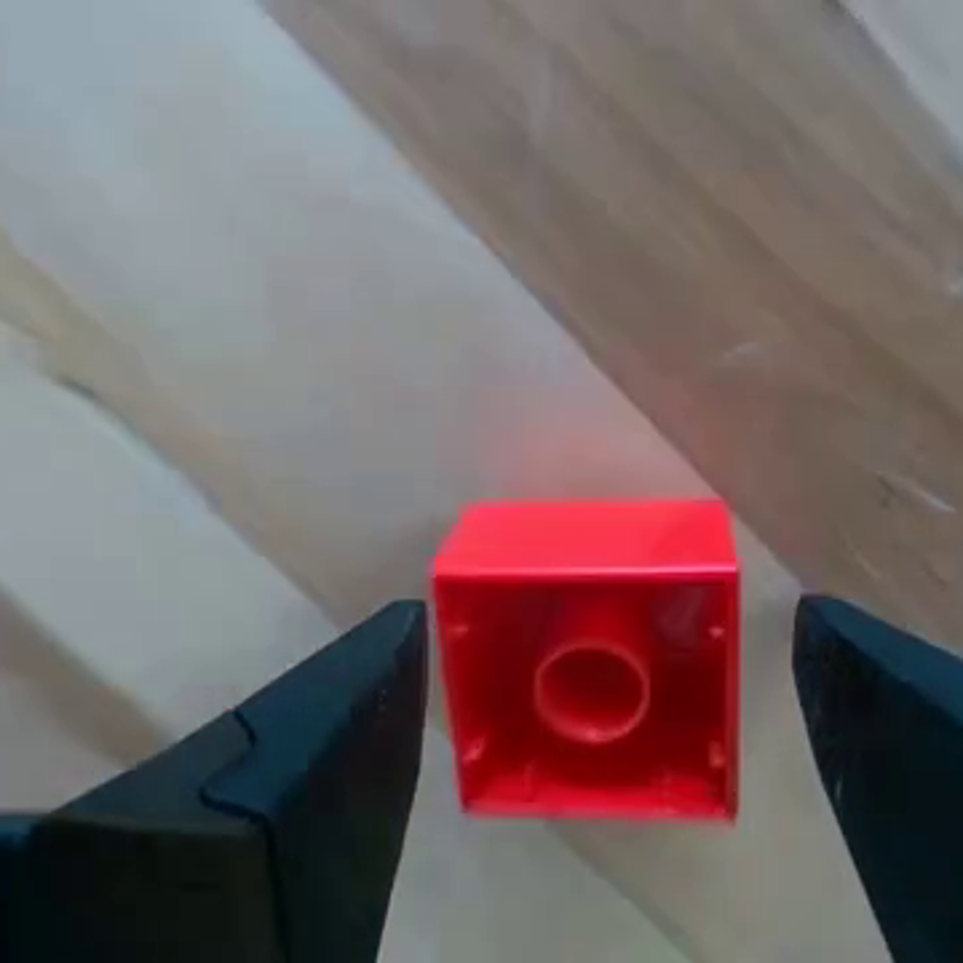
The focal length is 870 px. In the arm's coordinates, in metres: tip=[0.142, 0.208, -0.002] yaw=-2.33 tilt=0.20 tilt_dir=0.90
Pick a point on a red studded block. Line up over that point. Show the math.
Red studded block: pixel (584, 587)
Spot straight below the gripper: (623, 632)
Error right in the image ≈ -0.004 m
Error up in the image ≈ 0.013 m
Image right, in the arm's axes = (cos(yaw), sin(yaw)) = (cos(-2.33), sin(-2.33)) = (-0.688, -0.725)
Image up, in the arm's axes = (-sin(yaw), cos(yaw)) = (0.725, -0.688)
Move = error right · image right + error up · image up = -0.004 · (-0.688, -0.725) + 0.013 · (0.725, -0.688) = (0.012, -0.006) m
Target = tip + move = (0.142, 0.208) + (0.012, -0.006) = (0.154, 0.202) m
Distance to move = √(0.012² + (-0.006)²) = 0.013 m
Already lined up (within 0.02 m)? 0.013 < 0.02, so yes
